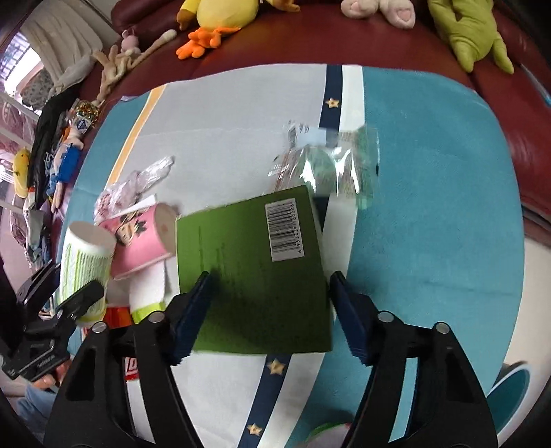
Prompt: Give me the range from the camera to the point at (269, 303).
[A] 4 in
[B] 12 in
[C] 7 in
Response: A

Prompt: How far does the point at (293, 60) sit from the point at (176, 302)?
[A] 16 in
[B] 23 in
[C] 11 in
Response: A

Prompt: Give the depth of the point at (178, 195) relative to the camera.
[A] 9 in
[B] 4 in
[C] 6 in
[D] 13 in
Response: A

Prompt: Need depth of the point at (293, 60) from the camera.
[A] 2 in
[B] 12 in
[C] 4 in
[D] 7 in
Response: B

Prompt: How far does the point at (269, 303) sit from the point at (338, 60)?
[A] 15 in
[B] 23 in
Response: A

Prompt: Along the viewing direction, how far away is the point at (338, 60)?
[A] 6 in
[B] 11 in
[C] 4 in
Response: B

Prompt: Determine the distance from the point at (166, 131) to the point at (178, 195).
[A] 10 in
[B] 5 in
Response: B

